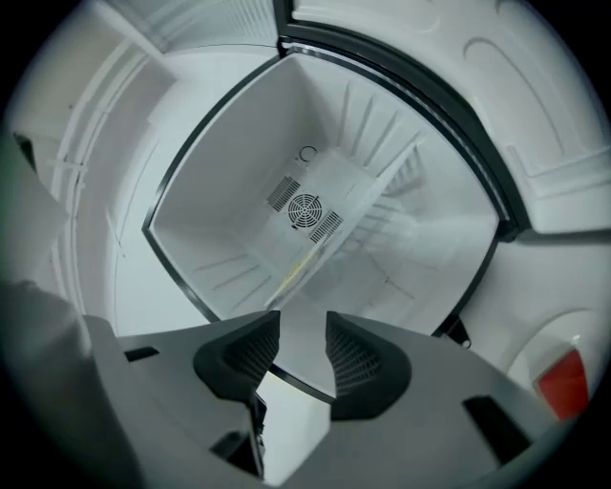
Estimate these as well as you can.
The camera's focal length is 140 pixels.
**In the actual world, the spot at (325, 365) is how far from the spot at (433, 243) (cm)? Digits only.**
31.0

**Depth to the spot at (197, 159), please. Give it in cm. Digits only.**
16.5

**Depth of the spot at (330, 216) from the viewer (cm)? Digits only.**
33.9

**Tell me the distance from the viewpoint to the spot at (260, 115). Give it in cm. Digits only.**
18.8

